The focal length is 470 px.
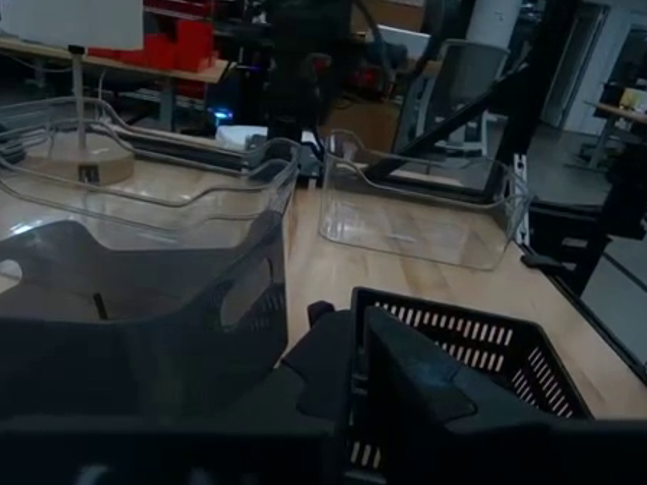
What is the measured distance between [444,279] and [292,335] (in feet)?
0.729

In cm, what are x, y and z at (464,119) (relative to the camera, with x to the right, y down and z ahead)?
(21.3, -18.7, 71.2)

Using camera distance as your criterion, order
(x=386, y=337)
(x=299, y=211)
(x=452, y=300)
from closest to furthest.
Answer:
1. (x=386, y=337)
2. (x=452, y=300)
3. (x=299, y=211)

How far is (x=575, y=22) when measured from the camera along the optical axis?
2.127ft

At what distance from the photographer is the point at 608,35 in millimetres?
4033

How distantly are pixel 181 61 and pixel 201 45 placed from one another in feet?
0.384

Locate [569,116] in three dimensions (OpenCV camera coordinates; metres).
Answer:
(2.252, -1.155, 4.275)

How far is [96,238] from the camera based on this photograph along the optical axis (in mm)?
342

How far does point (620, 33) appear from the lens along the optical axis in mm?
4003

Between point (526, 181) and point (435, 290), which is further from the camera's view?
point (526, 181)

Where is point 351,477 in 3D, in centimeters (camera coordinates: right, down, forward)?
(1.7, 14.2, 27.9)

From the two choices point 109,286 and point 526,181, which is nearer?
point 109,286

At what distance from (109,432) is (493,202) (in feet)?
2.532

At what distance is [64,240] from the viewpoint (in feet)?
1.098

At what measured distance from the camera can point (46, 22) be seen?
0.542 m

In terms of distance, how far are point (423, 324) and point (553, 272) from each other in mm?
317

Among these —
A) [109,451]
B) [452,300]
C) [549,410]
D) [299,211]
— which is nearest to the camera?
[109,451]

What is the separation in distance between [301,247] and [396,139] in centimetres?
177.2

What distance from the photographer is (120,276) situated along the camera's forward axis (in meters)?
0.351

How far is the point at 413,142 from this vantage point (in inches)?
29.69

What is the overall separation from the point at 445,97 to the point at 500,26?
1.912 meters

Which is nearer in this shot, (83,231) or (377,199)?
(83,231)

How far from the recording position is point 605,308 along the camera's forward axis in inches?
83.00
